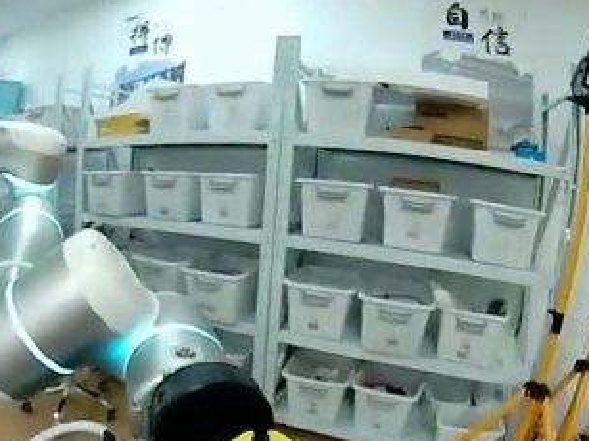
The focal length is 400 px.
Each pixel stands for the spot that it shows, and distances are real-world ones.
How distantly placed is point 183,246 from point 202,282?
56.3 centimetres

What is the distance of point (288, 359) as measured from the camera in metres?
1.860

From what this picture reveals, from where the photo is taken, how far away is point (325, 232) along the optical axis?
1617mm

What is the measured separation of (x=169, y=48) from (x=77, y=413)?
2218mm

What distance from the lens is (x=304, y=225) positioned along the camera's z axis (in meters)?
1.642

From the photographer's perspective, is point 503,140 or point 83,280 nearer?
point 83,280

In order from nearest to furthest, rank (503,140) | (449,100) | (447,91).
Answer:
1. (447,91)
2. (449,100)
3. (503,140)

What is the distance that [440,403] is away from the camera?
5.228 ft

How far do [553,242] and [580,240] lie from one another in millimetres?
426

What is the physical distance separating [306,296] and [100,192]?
3.861ft

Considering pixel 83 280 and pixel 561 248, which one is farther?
pixel 561 248

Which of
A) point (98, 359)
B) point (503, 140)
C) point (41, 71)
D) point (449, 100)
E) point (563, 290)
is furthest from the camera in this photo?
point (41, 71)

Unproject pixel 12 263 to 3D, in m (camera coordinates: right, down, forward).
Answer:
(-0.286, 0.033, 0.340)

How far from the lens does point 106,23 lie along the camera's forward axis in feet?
8.333

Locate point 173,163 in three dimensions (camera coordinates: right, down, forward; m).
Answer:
(-0.701, -0.348, 2.305)

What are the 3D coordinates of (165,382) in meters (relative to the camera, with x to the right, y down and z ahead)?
(-0.071, 0.088, 0.203)

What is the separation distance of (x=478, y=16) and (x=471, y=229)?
1176mm

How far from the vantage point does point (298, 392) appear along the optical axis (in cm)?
167.6

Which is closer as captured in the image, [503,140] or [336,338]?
[336,338]

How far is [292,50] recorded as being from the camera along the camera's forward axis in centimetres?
159.2

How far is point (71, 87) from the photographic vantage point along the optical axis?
2652mm

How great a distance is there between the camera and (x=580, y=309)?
1647 millimetres

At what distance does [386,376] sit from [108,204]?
1.632 meters
